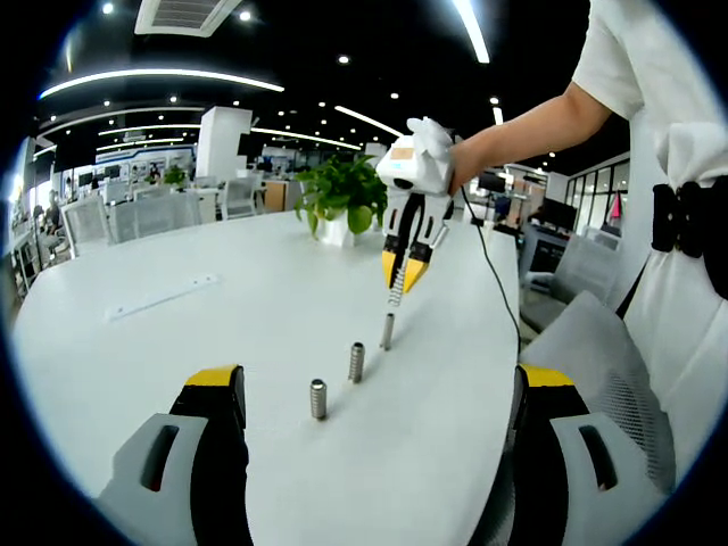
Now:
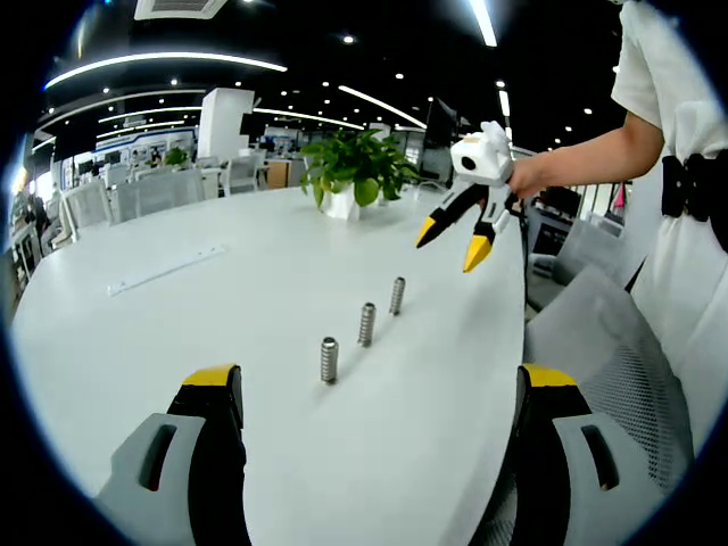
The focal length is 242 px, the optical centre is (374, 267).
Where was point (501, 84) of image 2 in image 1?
[494, 101]
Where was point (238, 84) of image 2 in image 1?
[236, 103]
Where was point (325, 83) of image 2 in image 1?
[322, 103]
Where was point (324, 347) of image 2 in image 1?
[313, 389]
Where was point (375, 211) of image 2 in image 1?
[370, 236]
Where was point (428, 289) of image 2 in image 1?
[420, 320]
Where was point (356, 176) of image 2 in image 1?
[350, 204]
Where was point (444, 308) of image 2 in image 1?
[436, 340]
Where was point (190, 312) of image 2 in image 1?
[186, 344]
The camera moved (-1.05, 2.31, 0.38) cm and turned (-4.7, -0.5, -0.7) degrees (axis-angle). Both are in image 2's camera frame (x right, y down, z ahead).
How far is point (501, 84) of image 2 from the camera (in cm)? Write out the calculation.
In image 1: (494, 101)
Lens distortion: too large to triangulate
Estimated depth ≈ 282.7 cm
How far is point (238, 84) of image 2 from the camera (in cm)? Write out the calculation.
In image 1: (236, 103)
Lens distortion: too large to triangulate
Estimated depth ≈ 361.2 cm
